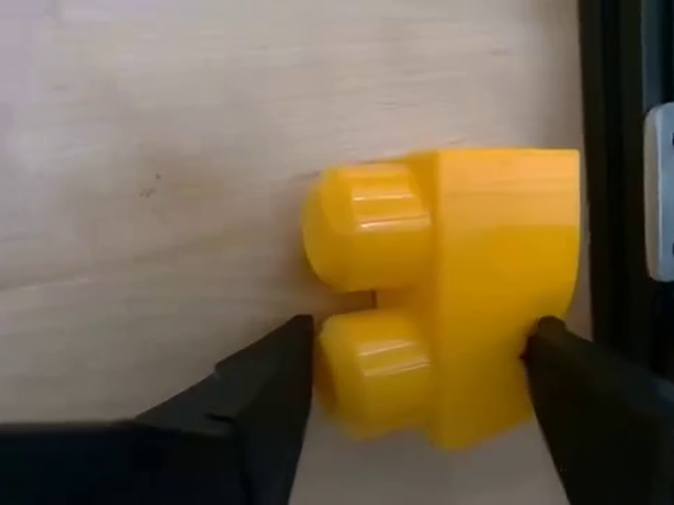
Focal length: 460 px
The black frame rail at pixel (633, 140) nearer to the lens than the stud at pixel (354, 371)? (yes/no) No
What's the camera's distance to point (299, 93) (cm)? Roughly 10.7 cm
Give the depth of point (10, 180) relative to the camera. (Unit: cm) Roughly 9.4 cm
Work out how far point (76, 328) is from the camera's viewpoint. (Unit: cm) Roughly 10.0 cm
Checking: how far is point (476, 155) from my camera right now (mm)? Roughly 86 mm
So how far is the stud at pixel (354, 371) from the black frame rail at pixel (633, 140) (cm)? Roughly 9.1 cm
